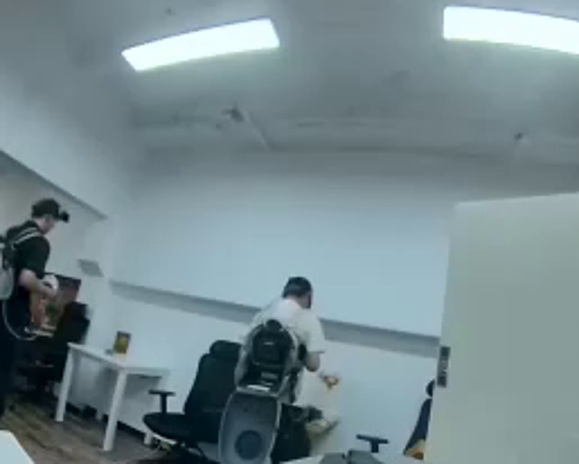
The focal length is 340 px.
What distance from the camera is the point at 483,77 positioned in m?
2.193

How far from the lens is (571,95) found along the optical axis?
1.944 metres

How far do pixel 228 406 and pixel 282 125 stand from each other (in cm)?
235.8

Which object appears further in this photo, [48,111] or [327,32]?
[48,111]

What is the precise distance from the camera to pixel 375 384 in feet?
7.679

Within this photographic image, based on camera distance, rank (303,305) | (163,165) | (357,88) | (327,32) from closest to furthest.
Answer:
(303,305) → (327,32) → (357,88) → (163,165)

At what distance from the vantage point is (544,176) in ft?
7.999

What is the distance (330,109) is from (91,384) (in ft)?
12.045

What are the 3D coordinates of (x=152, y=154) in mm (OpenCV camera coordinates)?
(-1700, -982, 4169)

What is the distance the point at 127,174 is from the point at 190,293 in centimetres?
174.2

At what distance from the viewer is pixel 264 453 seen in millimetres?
1494

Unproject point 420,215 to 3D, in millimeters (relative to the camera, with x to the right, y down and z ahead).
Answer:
(1067, -158, 2677)

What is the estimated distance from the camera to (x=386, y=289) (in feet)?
8.250

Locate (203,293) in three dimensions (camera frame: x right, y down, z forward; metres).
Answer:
(-0.795, 0.558, 3.083)

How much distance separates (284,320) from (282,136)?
6.494ft

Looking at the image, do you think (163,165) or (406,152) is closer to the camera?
(406,152)

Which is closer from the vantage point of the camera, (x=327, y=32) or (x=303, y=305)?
(x=303, y=305)

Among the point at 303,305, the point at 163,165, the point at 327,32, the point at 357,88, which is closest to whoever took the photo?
the point at 303,305

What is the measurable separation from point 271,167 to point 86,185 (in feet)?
6.385

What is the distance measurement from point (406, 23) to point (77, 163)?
3.223m

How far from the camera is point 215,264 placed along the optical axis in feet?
10.407

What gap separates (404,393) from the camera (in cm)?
223.9

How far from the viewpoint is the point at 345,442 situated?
7.277 feet
